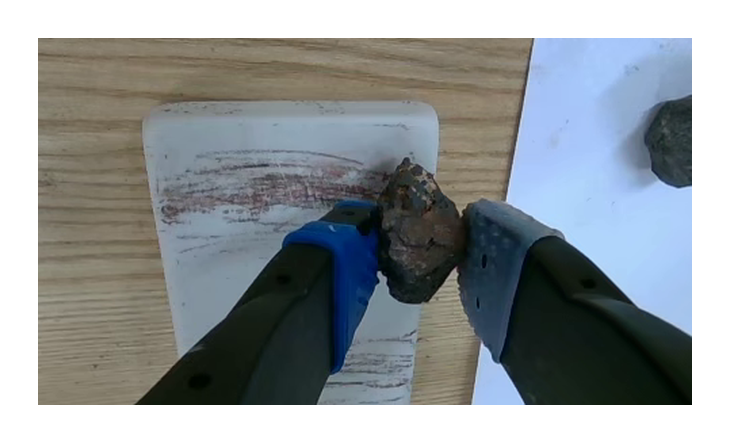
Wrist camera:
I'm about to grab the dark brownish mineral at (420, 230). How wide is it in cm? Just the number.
2.3

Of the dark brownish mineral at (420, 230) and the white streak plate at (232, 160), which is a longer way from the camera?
dark brownish mineral

